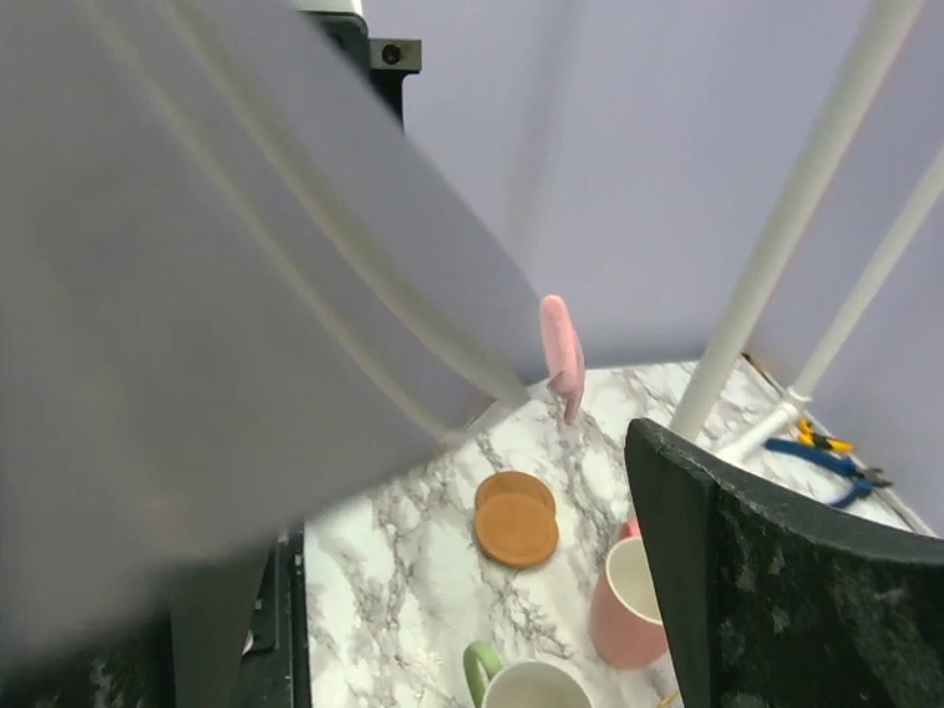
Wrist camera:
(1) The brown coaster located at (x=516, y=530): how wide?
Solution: 87 mm
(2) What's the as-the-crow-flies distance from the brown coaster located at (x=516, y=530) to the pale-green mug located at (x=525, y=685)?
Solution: 192 mm
